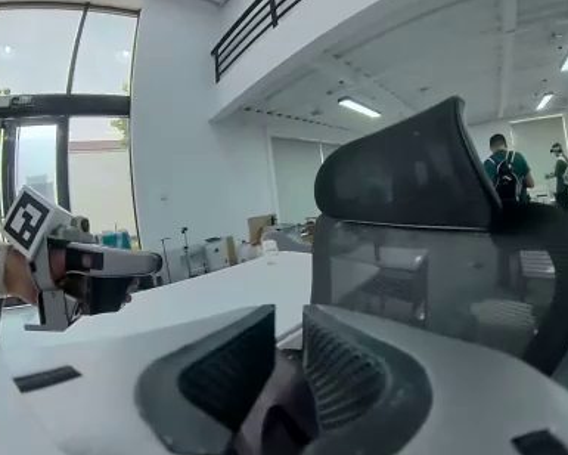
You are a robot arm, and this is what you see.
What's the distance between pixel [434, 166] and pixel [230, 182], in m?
~3.61 metres
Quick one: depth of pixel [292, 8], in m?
~1.71 metres
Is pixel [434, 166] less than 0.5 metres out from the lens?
Yes
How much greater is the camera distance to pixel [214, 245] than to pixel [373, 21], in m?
~1.71 metres
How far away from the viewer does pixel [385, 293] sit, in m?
~0.38 metres
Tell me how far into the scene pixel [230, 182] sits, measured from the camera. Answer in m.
~3.61 metres
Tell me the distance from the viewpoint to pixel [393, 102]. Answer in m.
~3.46 metres
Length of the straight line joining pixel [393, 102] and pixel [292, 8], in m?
~2.64 metres
